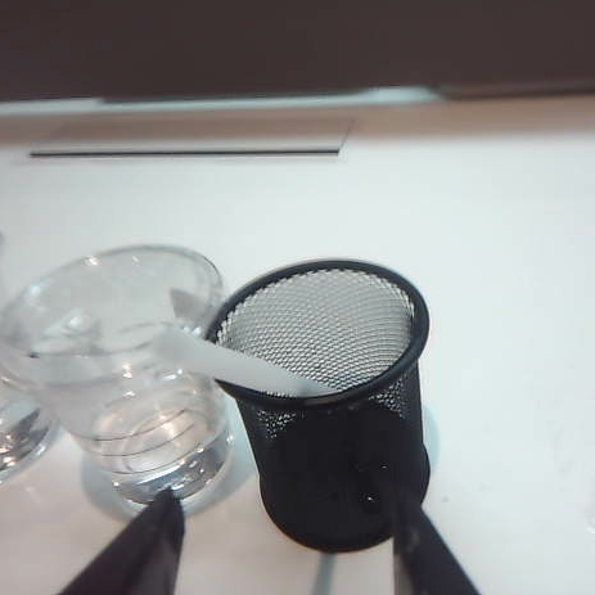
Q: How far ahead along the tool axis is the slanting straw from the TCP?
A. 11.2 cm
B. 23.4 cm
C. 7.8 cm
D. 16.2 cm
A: A
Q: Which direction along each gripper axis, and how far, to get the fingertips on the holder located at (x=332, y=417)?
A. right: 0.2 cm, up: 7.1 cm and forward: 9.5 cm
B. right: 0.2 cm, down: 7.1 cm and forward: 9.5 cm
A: B
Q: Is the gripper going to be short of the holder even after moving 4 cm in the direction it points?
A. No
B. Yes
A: B
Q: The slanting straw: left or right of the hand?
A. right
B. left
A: B
